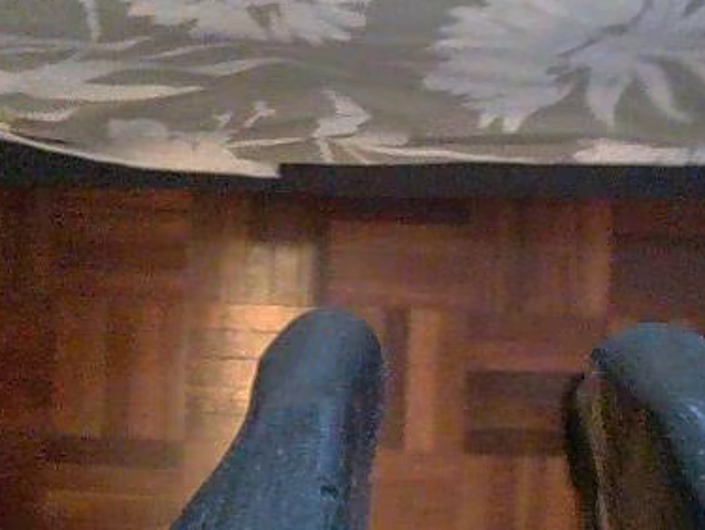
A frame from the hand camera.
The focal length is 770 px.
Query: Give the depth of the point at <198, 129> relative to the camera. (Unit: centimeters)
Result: 42.8 cm
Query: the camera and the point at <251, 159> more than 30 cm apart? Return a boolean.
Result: true
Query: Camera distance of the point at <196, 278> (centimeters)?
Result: 70.9 cm
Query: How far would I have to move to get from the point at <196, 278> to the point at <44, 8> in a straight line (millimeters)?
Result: 417 mm
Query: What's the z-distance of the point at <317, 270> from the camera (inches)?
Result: 27.4 in
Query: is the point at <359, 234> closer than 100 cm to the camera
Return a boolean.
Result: true
